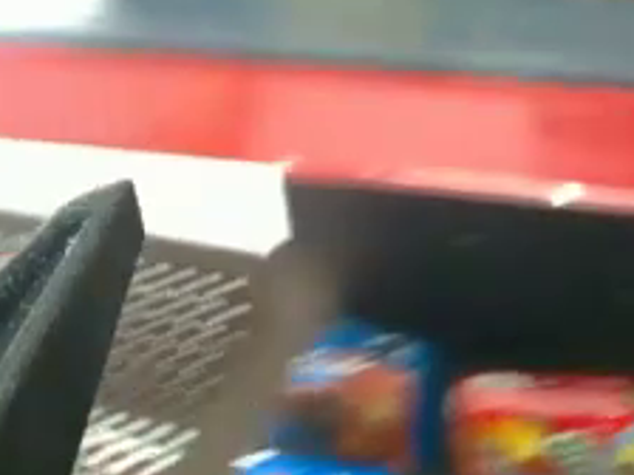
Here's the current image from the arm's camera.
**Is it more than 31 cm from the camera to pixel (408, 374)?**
yes

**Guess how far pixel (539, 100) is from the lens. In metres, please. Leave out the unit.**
0.318

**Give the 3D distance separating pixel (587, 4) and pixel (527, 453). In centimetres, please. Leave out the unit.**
32.6

